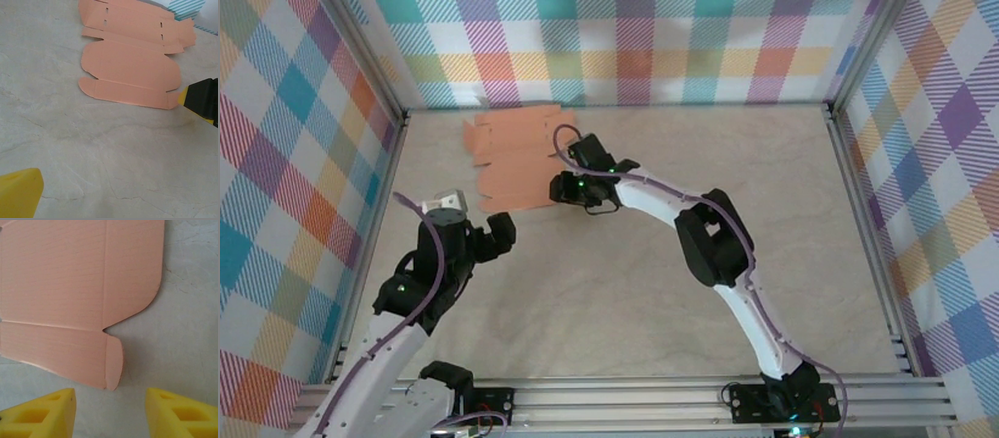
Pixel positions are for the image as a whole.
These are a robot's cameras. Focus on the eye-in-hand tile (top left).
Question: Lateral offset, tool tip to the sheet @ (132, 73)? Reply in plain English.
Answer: 6mm right, approximately.

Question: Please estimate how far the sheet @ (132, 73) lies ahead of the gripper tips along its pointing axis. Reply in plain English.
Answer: Roughly 301mm ahead of the tips.

